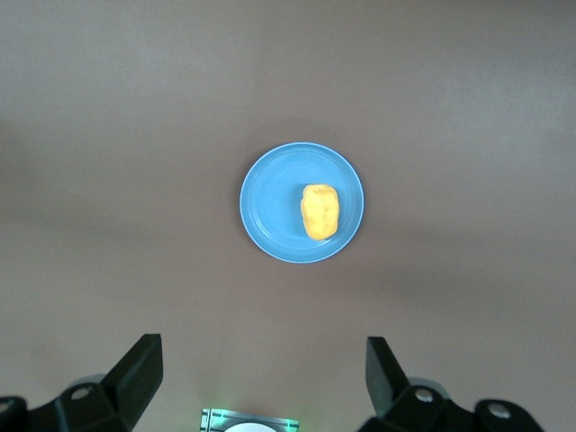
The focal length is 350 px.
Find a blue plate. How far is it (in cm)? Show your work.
Pixel: (276, 180)
Opposite edges: (239, 202), (363, 202)
Size in the image = 363 - 239 = 124 px
True size ≈ 19.8 cm
Depth = focal length × true size / size in the image = 350 × 19.8 / 124 = 55.9 cm
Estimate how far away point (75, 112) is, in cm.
54.6
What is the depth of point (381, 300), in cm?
61.8
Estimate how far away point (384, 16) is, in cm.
50.7
